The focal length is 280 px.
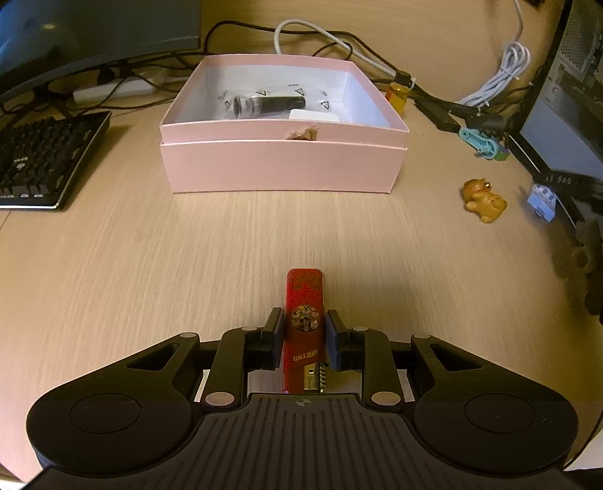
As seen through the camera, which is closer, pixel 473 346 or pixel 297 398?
pixel 297 398

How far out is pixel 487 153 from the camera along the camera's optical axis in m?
0.345

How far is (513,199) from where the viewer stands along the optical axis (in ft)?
0.979

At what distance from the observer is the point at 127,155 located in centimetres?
25.6

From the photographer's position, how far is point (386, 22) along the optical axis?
0.327 meters

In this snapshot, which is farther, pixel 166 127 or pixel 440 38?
pixel 440 38

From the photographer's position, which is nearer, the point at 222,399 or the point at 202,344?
the point at 222,399

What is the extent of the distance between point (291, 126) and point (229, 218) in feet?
0.283

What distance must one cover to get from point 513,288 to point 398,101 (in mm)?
267

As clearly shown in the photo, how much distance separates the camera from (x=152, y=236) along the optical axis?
0.199m

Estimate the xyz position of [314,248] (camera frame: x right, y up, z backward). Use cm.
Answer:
(0.9, 0.0, -21.0)

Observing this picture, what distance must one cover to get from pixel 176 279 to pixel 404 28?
1.575 ft

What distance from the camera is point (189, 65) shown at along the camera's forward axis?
0.378m

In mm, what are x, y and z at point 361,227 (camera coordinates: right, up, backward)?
(48, 17, -228)

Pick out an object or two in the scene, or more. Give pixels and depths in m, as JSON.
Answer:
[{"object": "pink box", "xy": [285, 166], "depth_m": 0.220}, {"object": "desk", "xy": [151, 271], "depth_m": 0.181}]

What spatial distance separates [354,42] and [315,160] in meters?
0.307

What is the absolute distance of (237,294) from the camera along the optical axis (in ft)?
0.593

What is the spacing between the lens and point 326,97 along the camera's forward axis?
347mm
